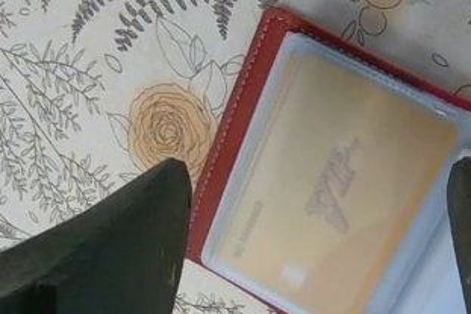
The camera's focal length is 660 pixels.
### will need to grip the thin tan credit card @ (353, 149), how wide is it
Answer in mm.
57 mm.

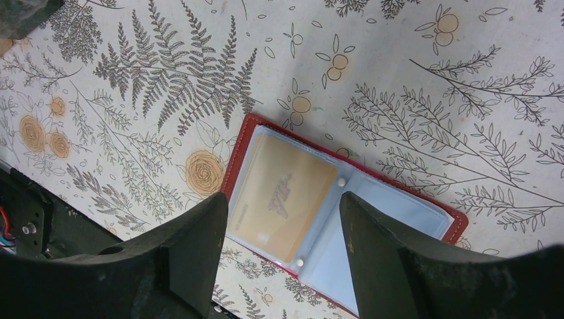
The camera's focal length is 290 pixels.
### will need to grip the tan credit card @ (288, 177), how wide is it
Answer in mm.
57 mm.

